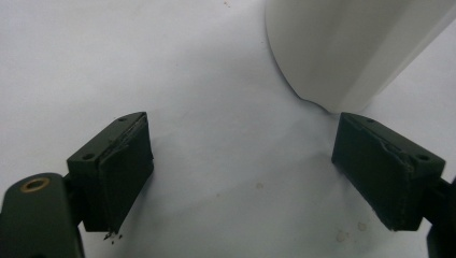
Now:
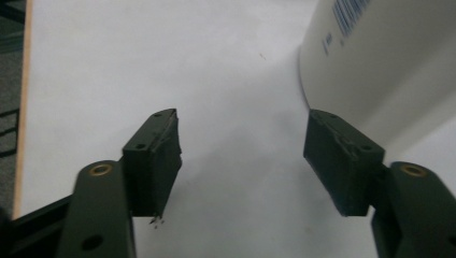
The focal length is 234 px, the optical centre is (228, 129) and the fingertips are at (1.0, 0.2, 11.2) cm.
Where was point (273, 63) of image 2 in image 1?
[239, 11]
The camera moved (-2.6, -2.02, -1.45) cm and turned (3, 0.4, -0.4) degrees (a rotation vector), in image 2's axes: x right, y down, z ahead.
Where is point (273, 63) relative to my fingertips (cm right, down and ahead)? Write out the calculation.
Match in image 1: (239, 11)
Lens distortion: small
With the camera's turn undone = (239, 11) rotated by (-3, -0.4, 0.4) degrees = (238, 26)
Parallax in y = 26 - 63 = -37 px
Pixels from centre = 26 - 129 = -103 px
Depth = (focal length * move down - pixels from centre * move ahead) / parallax = (234 * (-2.02) - (-103) * (-1.45)) / (-37) = (-472.68 - 149.35) / (-37) = -622.03 / (-37) = 16.8 cm
Right of the camera = (x - centre x) * depth / focal length = (273 - 228) * 16.8 / 234 = 3.2 cm
Down from the camera = (y - centre y) * depth / focal length = (63 - 129) * 16.8 / 234 = -4.7 cm
Offset = (right, down, depth) - fingertips = (3.2, -4.7, 16.8) - (1.0, 0.2, 11.2) = (2.2, -4.9, 5.6) cm
Between the fingers? no
